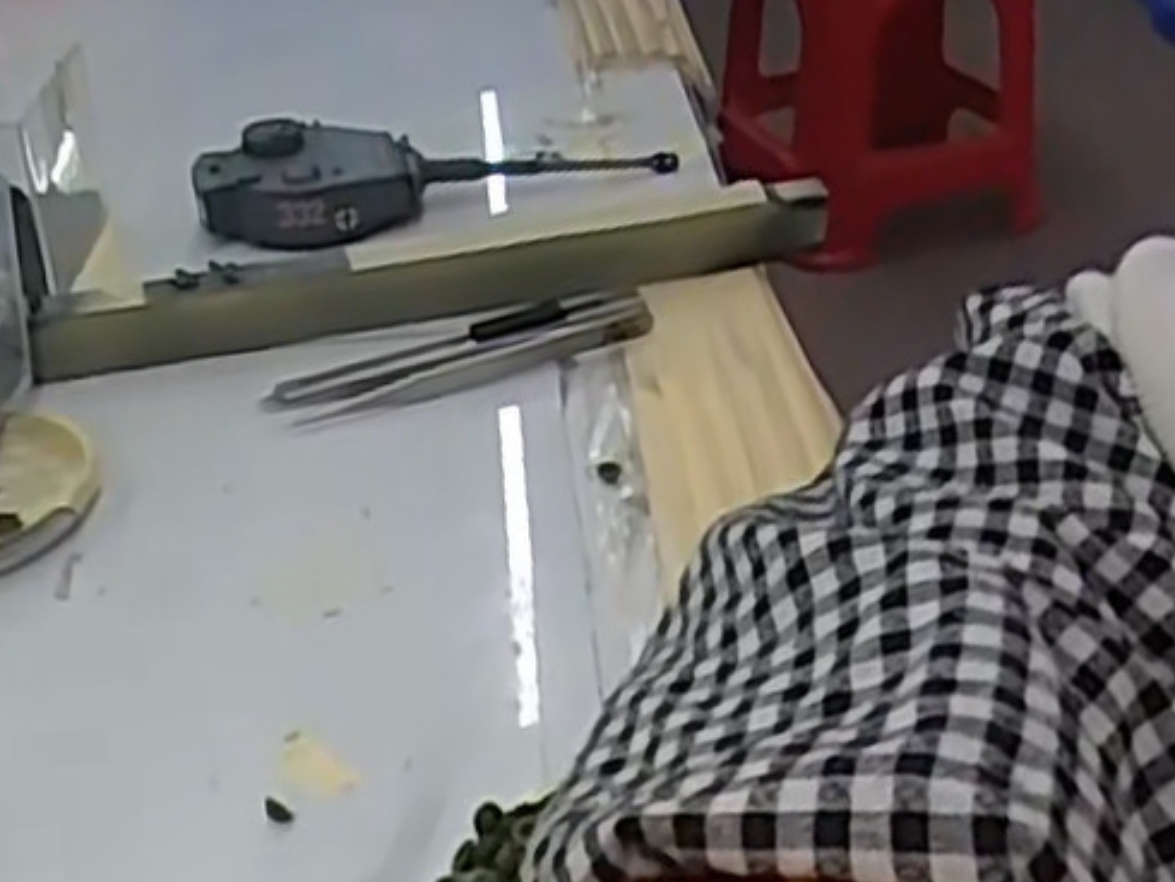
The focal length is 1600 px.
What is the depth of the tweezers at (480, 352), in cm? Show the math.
Edges: (272, 413), (644, 302)
Physical size parallel to the image plane ≈ 12.8 cm
Apparent size = √((644 - 272)² + (413 - 302)²) = 388 px
Depth = focal length × physical size / apparent size = 1600 × 12.8 / 388 = 52.8 cm
